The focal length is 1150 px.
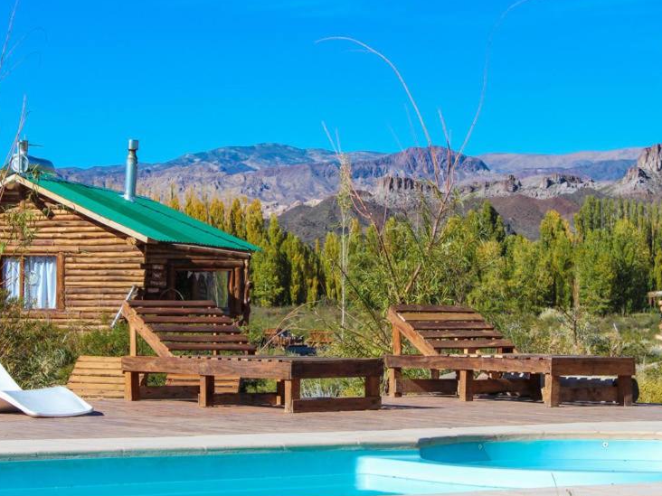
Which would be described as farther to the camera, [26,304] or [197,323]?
[26,304]

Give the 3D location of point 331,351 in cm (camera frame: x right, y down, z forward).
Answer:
(1, 118, 1308)

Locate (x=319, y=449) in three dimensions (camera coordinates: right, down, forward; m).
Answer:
(-0.07, 1.20, 6.88)

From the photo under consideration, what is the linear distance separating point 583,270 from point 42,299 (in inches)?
1249

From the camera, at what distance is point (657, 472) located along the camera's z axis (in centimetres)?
748

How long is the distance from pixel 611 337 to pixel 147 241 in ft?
26.0

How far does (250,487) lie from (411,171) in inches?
342

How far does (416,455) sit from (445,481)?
0.53m

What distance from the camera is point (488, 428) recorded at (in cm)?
798

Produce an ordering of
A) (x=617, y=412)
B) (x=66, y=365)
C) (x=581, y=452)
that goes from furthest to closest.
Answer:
(x=66, y=365) > (x=617, y=412) > (x=581, y=452)

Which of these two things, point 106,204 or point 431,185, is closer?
point 431,185

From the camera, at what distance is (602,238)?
51284 mm

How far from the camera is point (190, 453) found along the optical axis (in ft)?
21.8

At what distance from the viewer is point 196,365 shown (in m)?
9.80

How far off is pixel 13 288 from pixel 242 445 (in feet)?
49.0

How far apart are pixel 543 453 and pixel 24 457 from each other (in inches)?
137

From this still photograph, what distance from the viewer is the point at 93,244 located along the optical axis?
67.7 ft

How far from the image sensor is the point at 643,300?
167 feet

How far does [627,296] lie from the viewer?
50.1m

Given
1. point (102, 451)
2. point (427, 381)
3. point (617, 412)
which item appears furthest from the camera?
point (427, 381)

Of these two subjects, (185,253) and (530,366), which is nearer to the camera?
(530,366)

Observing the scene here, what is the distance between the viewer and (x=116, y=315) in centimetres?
1992

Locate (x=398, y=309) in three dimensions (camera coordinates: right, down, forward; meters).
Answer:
(0.66, 0.61, 11.35)
